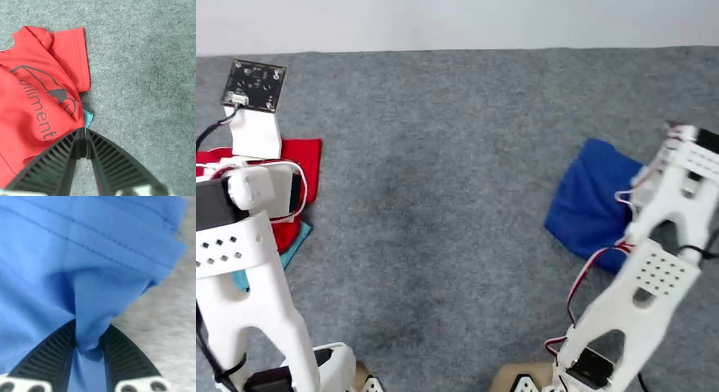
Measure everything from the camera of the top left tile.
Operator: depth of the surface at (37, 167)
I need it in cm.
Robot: The surface at (37, 167) sits about 9.2cm away.
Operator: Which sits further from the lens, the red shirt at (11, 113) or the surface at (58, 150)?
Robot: The red shirt at (11, 113) sits farther back.
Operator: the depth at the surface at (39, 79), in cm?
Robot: 23.4cm.
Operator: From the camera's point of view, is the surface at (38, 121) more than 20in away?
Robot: No
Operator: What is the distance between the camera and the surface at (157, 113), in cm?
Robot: Roughly 27.3cm from the viewpoint.
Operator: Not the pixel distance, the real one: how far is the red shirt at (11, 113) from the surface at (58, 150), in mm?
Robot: Around 127mm.
